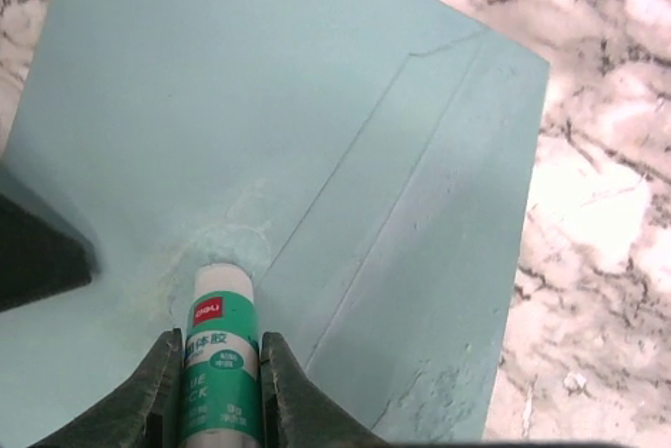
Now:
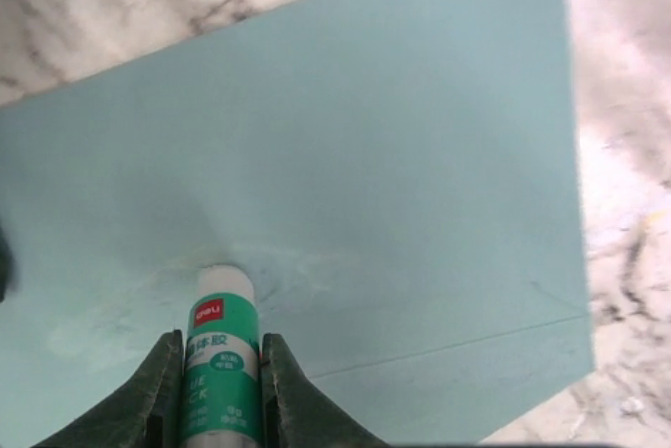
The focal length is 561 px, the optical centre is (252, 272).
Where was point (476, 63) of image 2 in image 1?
[308, 93]
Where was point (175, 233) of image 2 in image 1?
[87, 305]
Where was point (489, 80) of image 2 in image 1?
[324, 105]
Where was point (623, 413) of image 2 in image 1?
[568, 391]
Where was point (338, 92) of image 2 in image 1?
[195, 145]
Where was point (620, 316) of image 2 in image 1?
[526, 294]
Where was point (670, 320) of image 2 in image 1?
[576, 287]
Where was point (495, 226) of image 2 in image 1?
[376, 234]
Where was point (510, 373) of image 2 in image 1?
[442, 373]
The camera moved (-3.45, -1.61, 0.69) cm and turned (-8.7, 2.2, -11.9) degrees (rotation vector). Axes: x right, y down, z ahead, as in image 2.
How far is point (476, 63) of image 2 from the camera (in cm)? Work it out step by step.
In image 1: (308, 93)
Lens distortion: small
Without the rotation = (308, 93) rotated by (8.7, -2.2, 11.9) degrees = (336, 10)
Parallax in x = 336 - 476 = -140 px
Pixels from centre = 336 - 252 = 84 px
Depth = (focal length · move right - pixels from centre · move ahead) / parallax = (561 · (-3.45) - 84 · 0.69) / (-140) = (-1935.45 - 57.96) / (-140) = -1993.41 / (-140) = 14.2 cm
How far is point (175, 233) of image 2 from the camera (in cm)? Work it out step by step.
In image 1: (87, 305)
Lens distortion: small
Without the rotation = (87, 305) rotated by (8.7, -2.2, 11.9) degrees = (68, 182)
Parallax in x = 68 - 175 = -107 px
Pixels from centre = 68 - 252 = -184 px
Depth = (focal length · move right - pixels from centre · move ahead) / parallax = (561 · (-3.45) - (-184) · 0.69) / (-107) = (-1935.45 - (-126.96)) / (-107) = -1808.49 / (-107) = 16.9 cm
